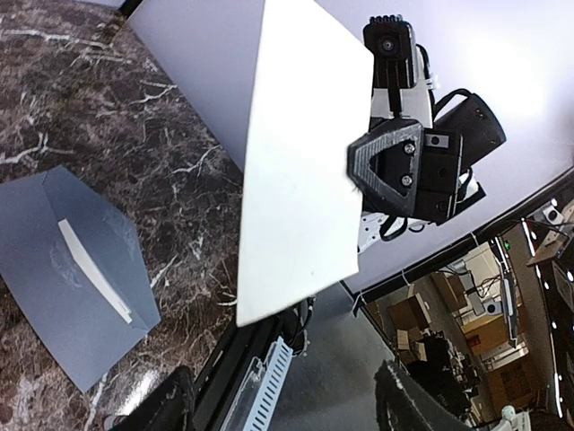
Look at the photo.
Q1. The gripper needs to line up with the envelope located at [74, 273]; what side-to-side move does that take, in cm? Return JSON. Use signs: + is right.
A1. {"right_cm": -21.0}

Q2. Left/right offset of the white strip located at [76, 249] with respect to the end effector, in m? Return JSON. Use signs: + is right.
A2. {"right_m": -0.217}

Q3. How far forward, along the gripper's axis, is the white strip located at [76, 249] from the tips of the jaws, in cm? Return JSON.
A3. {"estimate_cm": 17.4}

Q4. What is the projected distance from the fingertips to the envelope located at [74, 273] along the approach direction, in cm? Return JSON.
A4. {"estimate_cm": 15.2}

